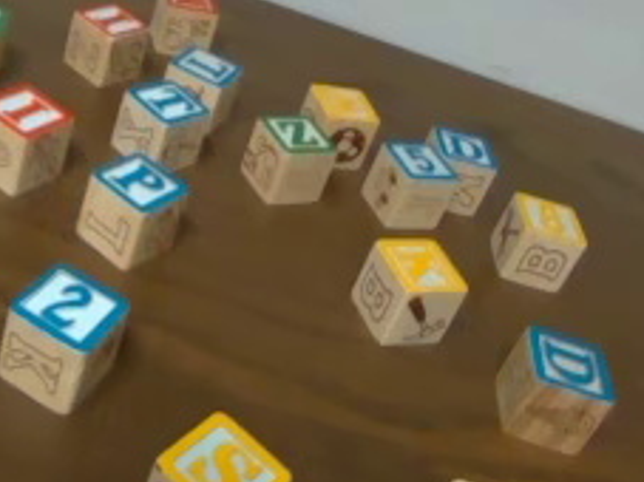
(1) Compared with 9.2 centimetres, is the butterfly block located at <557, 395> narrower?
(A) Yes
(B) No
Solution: (A) Yes
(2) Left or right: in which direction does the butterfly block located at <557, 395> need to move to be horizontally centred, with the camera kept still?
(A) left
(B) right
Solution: (A) left
